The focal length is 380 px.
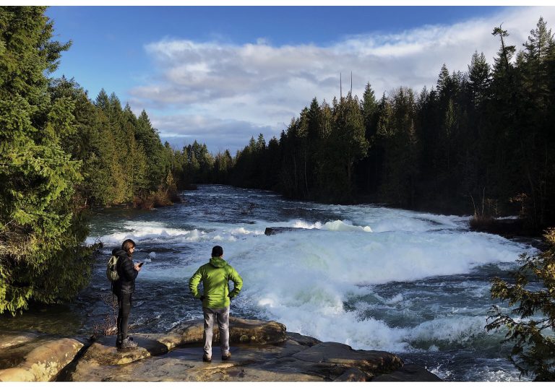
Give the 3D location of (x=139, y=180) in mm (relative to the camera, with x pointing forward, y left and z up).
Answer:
(54906, 19815, 2132)

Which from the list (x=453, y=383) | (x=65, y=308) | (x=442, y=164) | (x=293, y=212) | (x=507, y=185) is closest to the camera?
(x=453, y=383)

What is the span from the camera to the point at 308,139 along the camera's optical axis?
260 feet

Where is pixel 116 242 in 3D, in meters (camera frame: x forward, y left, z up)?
(24.97, 10.52, -3.10)

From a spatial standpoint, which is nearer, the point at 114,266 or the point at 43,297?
the point at 114,266

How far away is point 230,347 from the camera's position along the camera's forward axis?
8.41 metres

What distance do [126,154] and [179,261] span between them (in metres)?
39.7

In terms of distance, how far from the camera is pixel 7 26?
10.1m

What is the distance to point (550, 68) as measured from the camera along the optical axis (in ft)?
109

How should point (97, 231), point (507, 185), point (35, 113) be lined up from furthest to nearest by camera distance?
point (507, 185) > point (97, 231) > point (35, 113)

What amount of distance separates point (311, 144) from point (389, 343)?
219 ft

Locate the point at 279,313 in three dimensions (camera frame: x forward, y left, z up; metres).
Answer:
(12.84, -0.06, -4.00)

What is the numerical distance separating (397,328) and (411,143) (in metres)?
47.2

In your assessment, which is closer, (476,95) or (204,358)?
(204,358)

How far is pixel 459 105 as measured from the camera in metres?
66.3

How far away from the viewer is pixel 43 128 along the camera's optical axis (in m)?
9.95

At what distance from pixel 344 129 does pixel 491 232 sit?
3738 centimetres

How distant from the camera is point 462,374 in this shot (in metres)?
8.68

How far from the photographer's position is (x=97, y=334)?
9188 mm

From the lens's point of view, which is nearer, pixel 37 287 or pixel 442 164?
pixel 37 287

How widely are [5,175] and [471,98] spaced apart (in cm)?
7781

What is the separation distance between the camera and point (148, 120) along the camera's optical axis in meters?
69.5

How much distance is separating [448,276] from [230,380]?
550 inches
